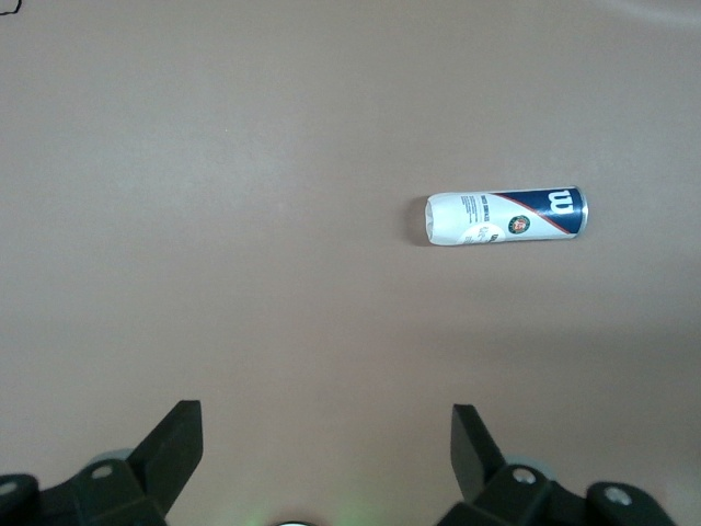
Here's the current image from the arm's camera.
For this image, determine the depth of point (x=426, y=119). approximately 63.1 centimeters
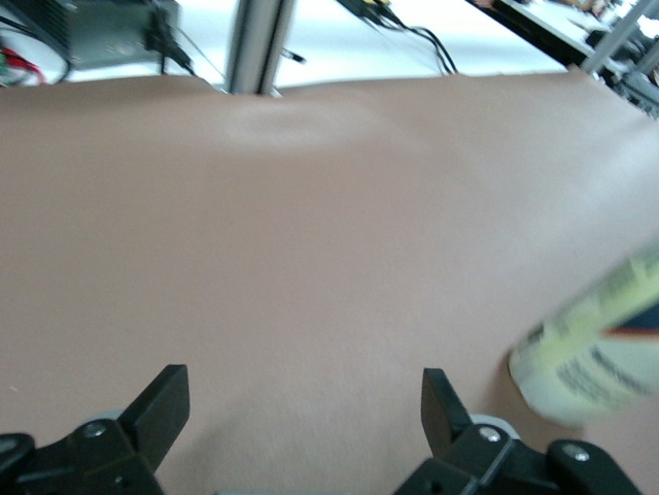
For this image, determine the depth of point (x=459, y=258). approximately 37.9 centimeters
